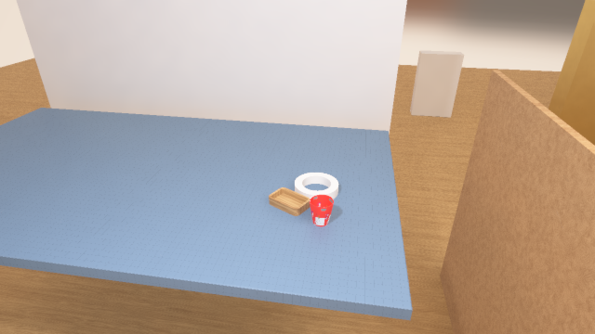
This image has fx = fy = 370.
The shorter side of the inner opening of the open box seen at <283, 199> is 4.9 centimeters.
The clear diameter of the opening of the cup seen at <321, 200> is 5.1 centimeters.
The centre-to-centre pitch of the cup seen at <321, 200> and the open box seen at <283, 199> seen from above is 10.2 centimeters.
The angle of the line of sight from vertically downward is 62°.
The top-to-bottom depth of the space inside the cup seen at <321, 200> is 5.5 centimeters.
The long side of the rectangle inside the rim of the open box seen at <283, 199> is 8.2 centimeters.
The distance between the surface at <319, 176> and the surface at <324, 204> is 15.2 centimeters.
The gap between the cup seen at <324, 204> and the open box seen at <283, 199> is 3.2 centimeters.
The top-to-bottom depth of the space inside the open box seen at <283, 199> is 1.5 centimeters.
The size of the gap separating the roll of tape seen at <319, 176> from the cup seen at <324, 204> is 5.5 centimeters.
